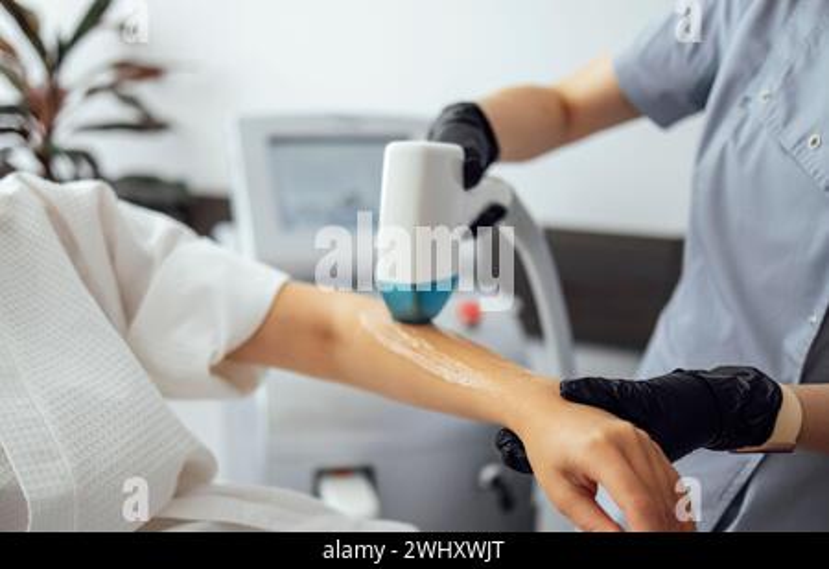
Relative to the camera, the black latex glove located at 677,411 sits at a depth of 1.028 m.
